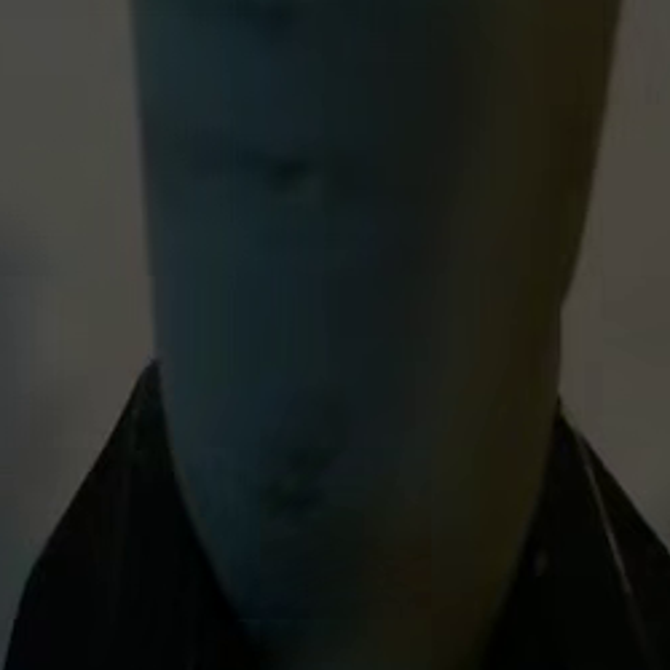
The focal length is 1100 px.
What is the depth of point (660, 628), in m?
0.068
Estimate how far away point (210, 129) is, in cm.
5.9
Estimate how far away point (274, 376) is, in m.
0.060
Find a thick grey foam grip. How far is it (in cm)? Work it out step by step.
Position in the image: (363, 221)
Edges: (148, 232), (577, 246)
Size in the image = sqrt((577 - 148)**2 + (246 - 232)**2) = 429 px
Real size ~ 2.4 cm
Distance = focal length * real size / size in the image = 1100 * 2.4 / 429 = 6.2 cm
